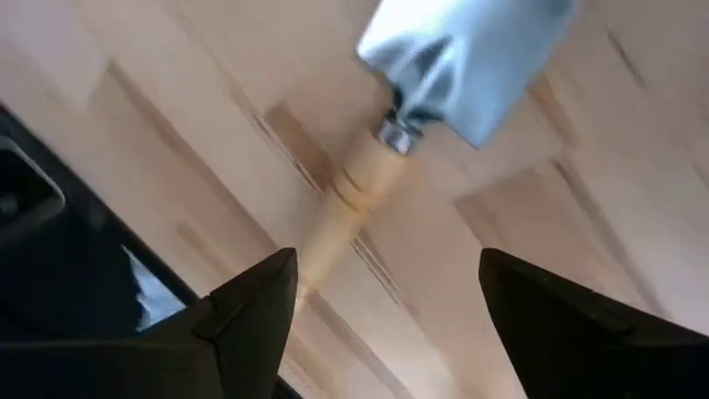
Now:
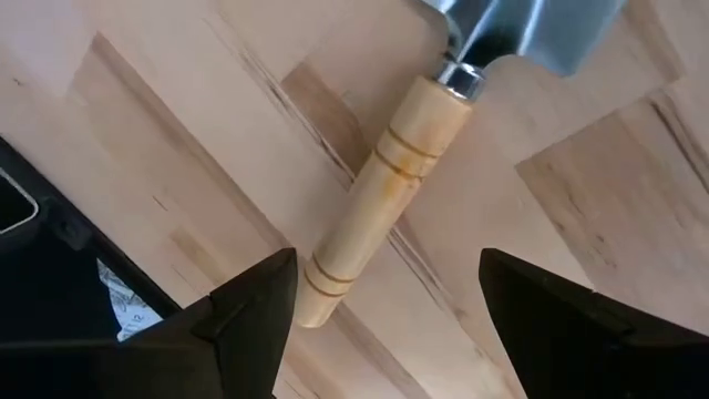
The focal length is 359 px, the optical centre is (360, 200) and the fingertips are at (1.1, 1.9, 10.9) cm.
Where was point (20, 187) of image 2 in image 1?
[51, 181]
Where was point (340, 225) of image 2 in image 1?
[308, 241]
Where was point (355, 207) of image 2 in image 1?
[318, 227]
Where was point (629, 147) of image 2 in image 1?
[541, 195]
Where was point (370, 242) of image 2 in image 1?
[332, 255]
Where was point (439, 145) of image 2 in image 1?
[381, 188]
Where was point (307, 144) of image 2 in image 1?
[286, 165]
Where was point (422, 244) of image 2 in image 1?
[380, 253]
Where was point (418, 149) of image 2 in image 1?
[364, 191]
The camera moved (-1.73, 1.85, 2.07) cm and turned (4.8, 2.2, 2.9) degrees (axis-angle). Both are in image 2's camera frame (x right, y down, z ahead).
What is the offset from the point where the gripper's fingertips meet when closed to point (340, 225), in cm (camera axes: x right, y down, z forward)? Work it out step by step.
In image 1: (308, 241)
Lens distortion: small
With the camera's turn undone = (308, 241) rotated by (-4.8, -2.2, -2.9) degrees = (296, 275)
Shift in y = 275 - 225 = 50 px
Pixels from centre = 275 - 200 = 75 px
Depth = (focal length * move down - pixels from centre * move ahead) / shift = (359 * 1.85 - 75 * 2.07) / 50 = (664.15 - 155.25) / 50 = 508.9 / 50 = 10.2 cm
Right of the camera = (x - centre x) * depth / focal length = (340 - 360) * 10.2 / 359 = -0.6 cm
Down from the camera = (y - centre y) * depth / focal length = (225 - 200) * 10.2 / 359 = 0.7 cm
From the fingertips = (right, down, depth) - fingertips = (-0.6, 0.7, 10.2) - (1.1, 1.9, 10.9) = (-1.7, -1.2, -0.7) cm
Would closing now pinch that exact spot? maybe
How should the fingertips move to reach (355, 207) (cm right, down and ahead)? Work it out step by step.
In image 1: (318, 227)
Lens distortion: small
With the camera's turn undone = (318, 227) rotated by (-4.8, -2.2, -2.9) degrees = (306, 260)
Shift in y = 260 - 207 = 53 px
Pixels from centre = 260 - 200 = 60 px
Depth = (focal length * move down - pixels from centre * move ahead) / shift = (359 * 1.85 - 60 * 2.07) / 53 = (664.15 - 124.2) / 53 = 539.95 / 53 = 10.2 cm
Right of the camera = (x - centre x) * depth / focal length = (355 - 360) * 10.2 / 359 = -0.1 cm
Down from the camera = (y - centre y) * depth / focal length = (207 - 200) * 10.2 / 359 = 0.2 cm
From the fingertips = (right, down, depth) - fingertips = (-0.1, 0.2, 10.2) - (1.1, 1.9, 10.9) = (-1.2, -1.7, -0.7) cm
Would closing now pinch that exact spot? maybe
